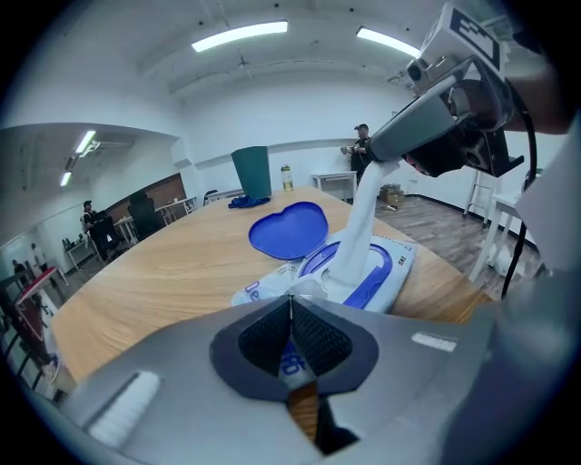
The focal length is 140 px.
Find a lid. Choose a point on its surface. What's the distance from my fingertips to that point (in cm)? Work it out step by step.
Where the fingertips would meet: pixel (298, 291), depth ~ 11.0 cm
Lid: pixel (293, 232), depth ~ 17.0 cm
Ahead = object depth - fingertip depth = 17.0 - 11.0 = 6.0 cm
Right of the fingertips ~ -0.3 cm
Down from the fingertips ~ -4.8 cm
Straight-line distance = sqrt(ahead**2 + right**2 + down**2) = sqrt(6.0**2 + (-0.3)**2 + (-4.8)**2) = 7.7 cm
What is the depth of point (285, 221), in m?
0.182
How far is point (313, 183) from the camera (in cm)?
293.4
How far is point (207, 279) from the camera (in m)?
0.173
